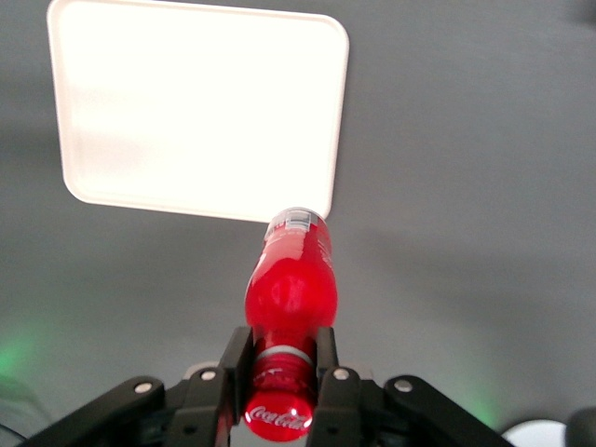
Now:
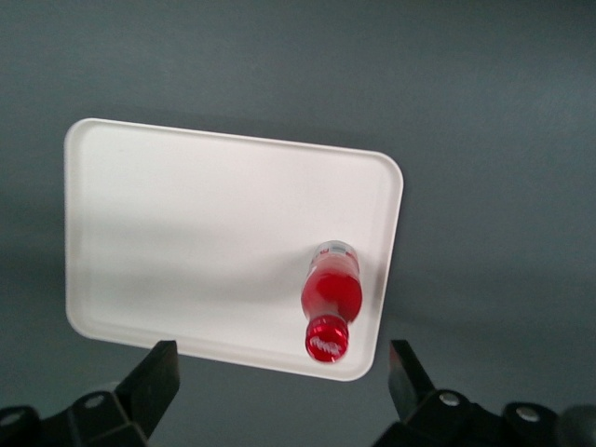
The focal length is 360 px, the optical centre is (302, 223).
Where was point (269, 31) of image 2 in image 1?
out of view
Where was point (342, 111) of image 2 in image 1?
out of view
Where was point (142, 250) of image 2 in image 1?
[126, 119]
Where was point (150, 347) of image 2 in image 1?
[140, 208]
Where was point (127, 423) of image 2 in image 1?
on the gripper
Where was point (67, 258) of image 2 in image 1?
[60, 130]
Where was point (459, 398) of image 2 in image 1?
on the gripper
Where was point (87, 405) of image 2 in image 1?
on the gripper
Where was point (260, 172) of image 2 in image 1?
[224, 40]
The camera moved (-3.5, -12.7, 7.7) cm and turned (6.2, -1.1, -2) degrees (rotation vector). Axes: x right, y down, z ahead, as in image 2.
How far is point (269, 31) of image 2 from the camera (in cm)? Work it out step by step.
Same point in image 1: out of view, so can't triangulate
Depth ~ 36.8 cm
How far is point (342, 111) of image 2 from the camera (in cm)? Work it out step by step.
Same point in image 1: out of view, so can't triangulate
Depth ~ 37.7 cm
